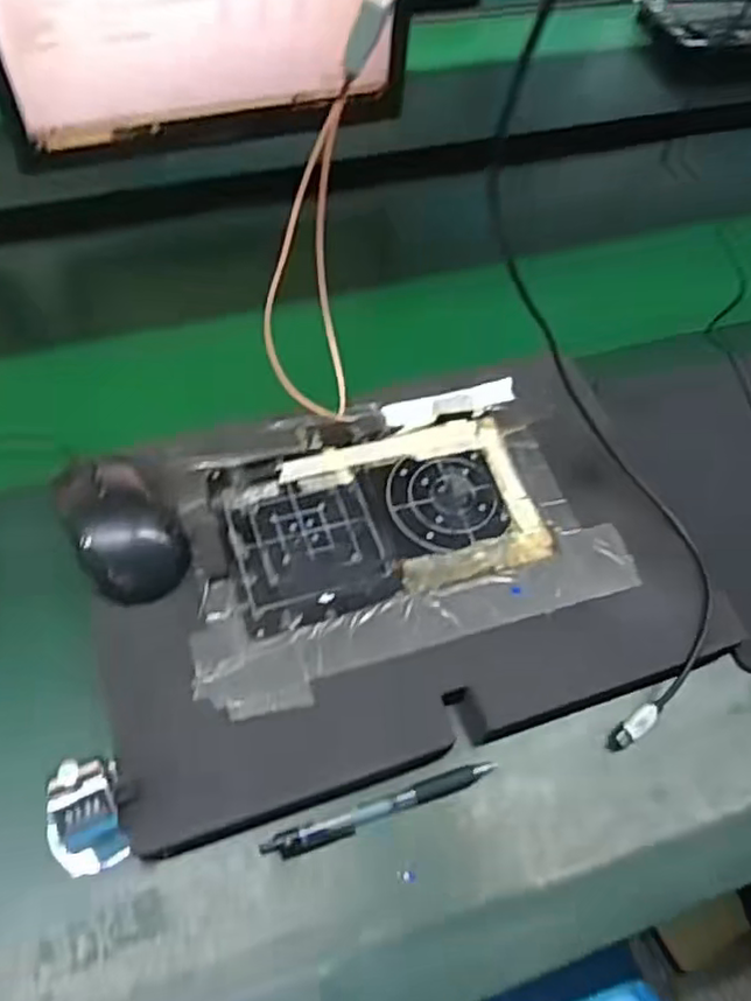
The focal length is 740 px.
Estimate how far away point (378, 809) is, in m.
0.423
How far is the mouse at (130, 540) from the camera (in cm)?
47.4
